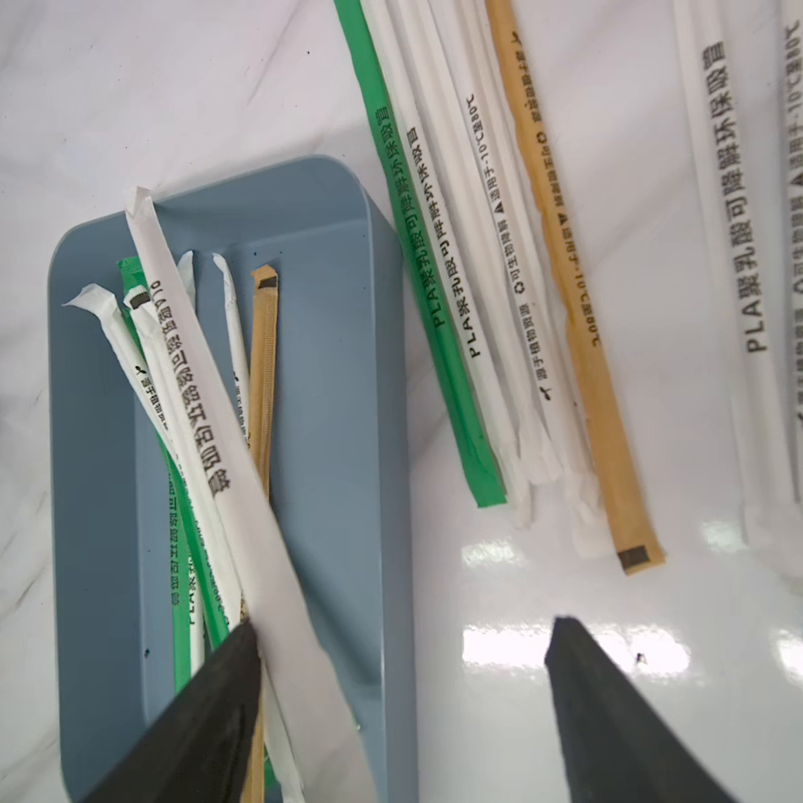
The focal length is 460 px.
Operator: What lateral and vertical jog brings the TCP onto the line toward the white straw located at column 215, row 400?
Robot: 4.7 cm to the left, 3.8 cm up
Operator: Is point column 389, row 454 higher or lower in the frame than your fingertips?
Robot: higher
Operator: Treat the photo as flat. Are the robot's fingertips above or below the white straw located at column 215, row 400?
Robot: below
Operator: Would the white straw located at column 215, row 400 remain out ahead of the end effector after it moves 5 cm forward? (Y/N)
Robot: N
